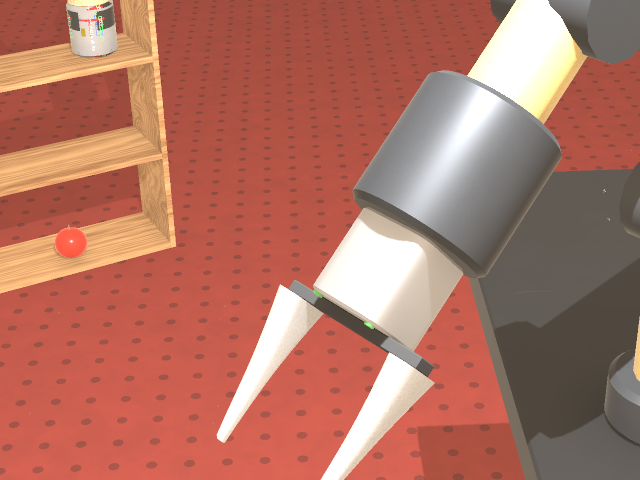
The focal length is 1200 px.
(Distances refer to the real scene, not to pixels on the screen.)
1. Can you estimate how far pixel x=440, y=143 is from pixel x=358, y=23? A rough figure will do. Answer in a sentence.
Measured point to point, pixel x=358, y=23 and pixel x=440, y=143 are 3.1 metres apart.
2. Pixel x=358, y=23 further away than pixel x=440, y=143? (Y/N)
Y
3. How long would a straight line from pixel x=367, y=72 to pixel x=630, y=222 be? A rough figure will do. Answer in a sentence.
The real-world distance between pixel x=367, y=72 and pixel x=630, y=222 is approximately 2.5 metres.
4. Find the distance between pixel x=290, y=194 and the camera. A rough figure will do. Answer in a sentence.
The z-distance from the camera to pixel x=290, y=194 is 2.6 metres.
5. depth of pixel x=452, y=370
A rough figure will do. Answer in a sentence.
Looking through the camera, pixel x=452, y=370 is about 2.0 metres away.
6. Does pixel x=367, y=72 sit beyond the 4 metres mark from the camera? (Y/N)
N
